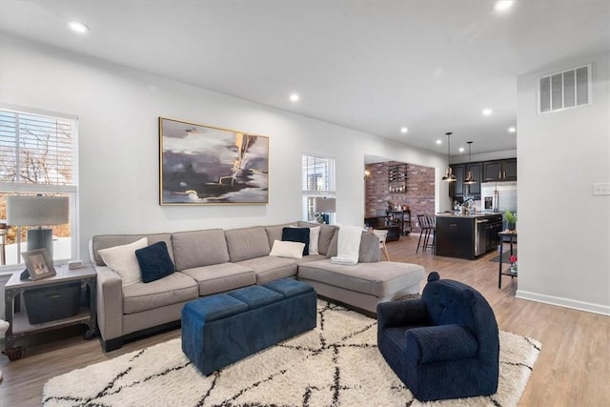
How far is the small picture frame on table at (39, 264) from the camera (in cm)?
247.3
